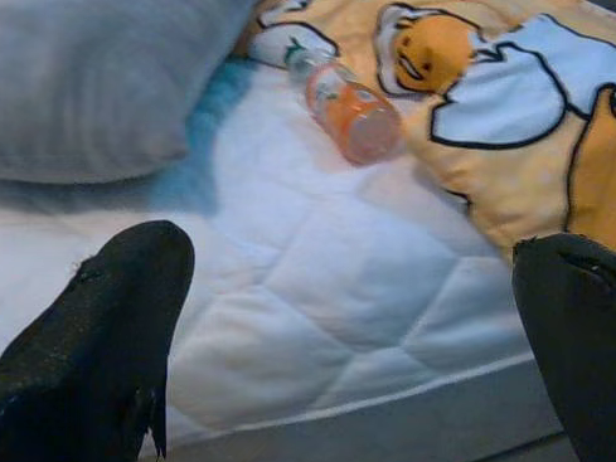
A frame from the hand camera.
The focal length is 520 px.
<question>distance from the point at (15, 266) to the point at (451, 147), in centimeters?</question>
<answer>The distance from the point at (15, 266) to the point at (451, 147) is 33.3cm.</answer>
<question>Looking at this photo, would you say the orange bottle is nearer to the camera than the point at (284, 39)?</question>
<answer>Yep.</answer>
